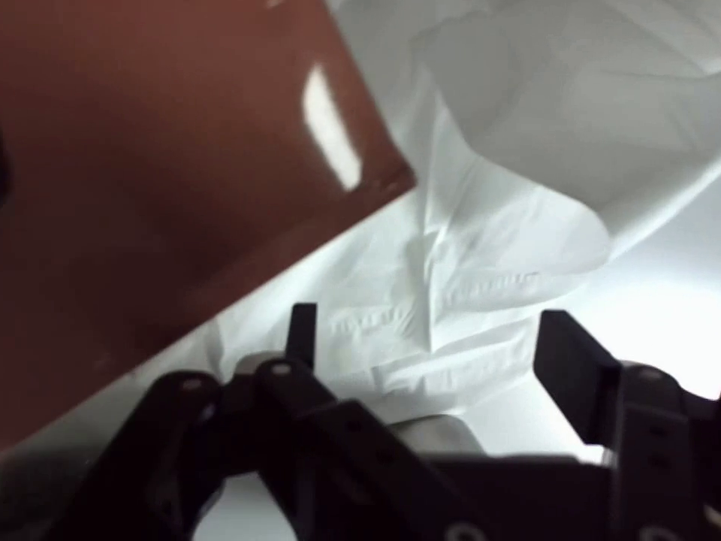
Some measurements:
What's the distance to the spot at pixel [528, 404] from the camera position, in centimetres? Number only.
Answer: 35.9
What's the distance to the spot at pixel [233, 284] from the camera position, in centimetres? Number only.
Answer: 9.8
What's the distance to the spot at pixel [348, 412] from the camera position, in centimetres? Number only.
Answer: 9.8
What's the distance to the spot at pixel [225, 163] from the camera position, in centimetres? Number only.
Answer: 8.7
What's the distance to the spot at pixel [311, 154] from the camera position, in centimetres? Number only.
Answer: 9.1
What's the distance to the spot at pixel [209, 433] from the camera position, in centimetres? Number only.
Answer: 10.7
